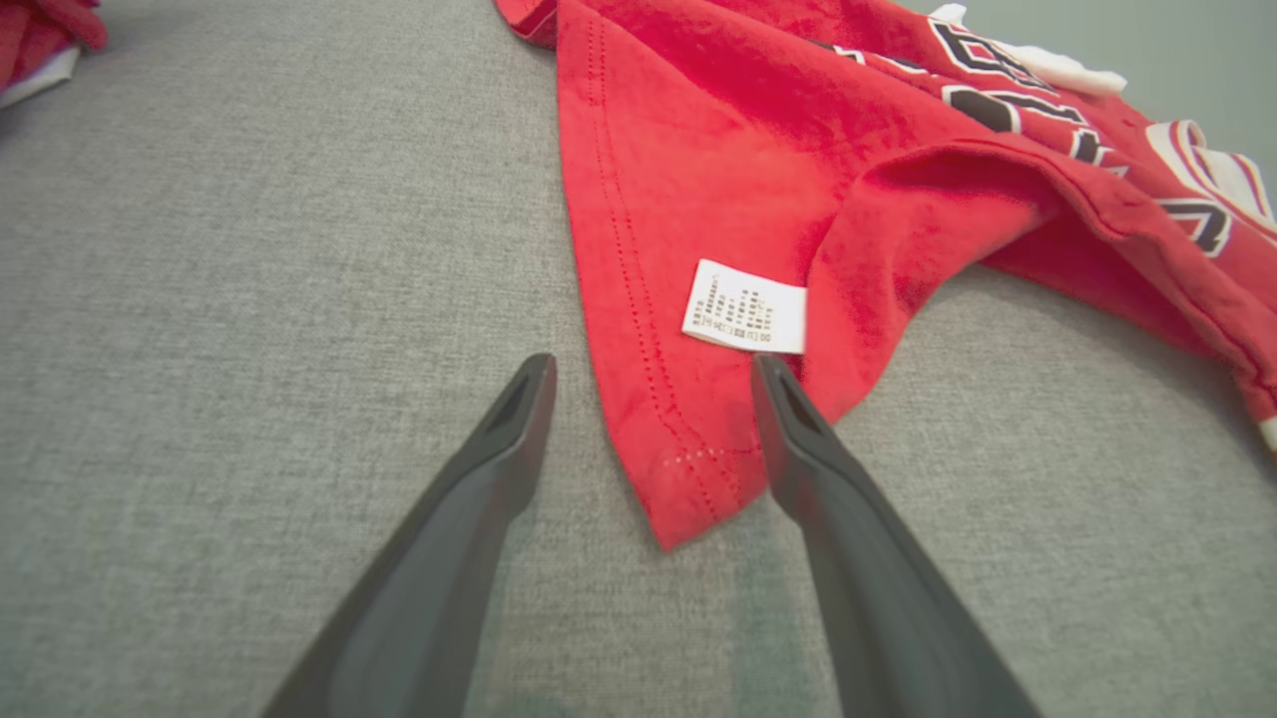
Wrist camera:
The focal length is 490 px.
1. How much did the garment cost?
Can't tell from the photo.
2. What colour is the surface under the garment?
The surface is grey.
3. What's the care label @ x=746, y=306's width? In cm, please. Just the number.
3.1
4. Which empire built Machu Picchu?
The Inca Empire
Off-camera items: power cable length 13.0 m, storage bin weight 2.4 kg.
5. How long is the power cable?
13.0 m
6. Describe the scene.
A red garment with bold black-and-white lettering lies crumpled on a grey woven surface, with a small white printed tag showing. Two dark gripper fingers reach in from the bottom of the view, near a corner of the fabric. Another bit of red and white fabric is visible at the top left.
